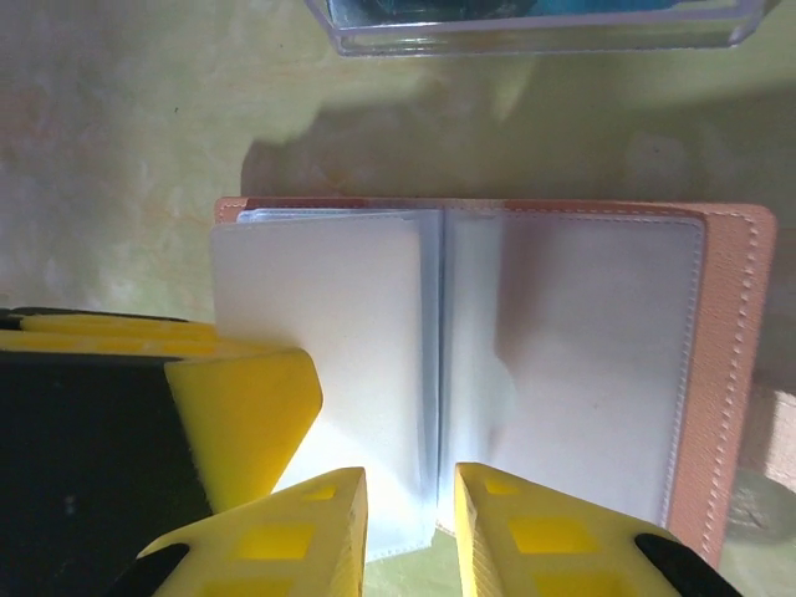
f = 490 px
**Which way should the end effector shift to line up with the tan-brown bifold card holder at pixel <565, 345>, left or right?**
right

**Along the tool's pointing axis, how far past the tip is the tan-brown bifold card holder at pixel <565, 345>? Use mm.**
36

